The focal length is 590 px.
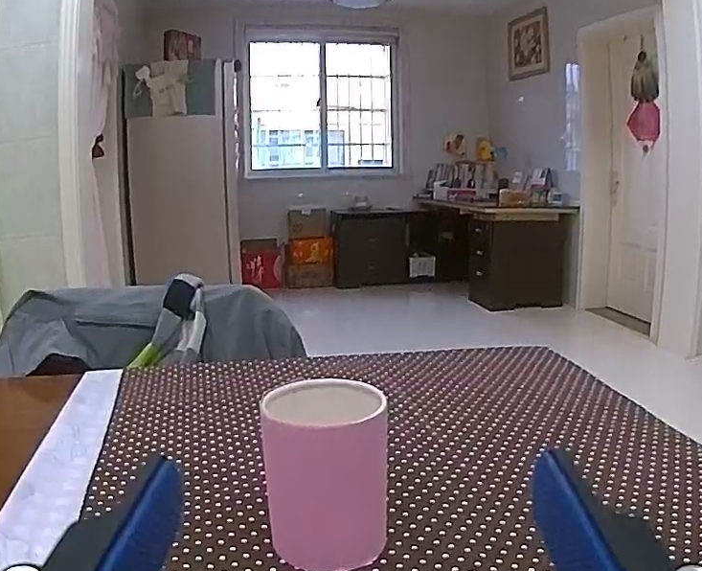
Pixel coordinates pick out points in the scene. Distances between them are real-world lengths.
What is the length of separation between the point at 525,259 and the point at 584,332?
0.739m

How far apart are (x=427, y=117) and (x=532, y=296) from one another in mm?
1766

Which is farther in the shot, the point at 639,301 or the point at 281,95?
the point at 281,95

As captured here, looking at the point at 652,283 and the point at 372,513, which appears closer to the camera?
the point at 372,513

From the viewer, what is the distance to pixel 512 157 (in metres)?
4.513

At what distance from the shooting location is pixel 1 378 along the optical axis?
0.723 meters

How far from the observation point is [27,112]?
80.94 inches

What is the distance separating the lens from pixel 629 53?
10.446ft

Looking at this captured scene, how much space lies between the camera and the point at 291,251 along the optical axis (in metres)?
4.549

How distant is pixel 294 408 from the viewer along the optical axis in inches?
15.56

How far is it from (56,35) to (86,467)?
6.982ft

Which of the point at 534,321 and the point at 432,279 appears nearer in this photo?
the point at 534,321

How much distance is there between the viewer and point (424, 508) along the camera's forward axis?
444 mm

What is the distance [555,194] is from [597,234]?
1.622 ft

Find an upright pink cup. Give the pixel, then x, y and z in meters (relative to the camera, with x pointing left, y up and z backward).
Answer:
(325, 478), at (0.016, -0.121, -0.355)

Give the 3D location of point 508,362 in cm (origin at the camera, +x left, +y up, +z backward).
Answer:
(-21.5, -10.5, -78.3)

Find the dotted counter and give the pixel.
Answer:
(541, 435)

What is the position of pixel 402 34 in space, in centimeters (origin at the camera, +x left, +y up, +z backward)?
(-42.0, 205.8, -451.8)

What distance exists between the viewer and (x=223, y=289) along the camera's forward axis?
3.025 feet
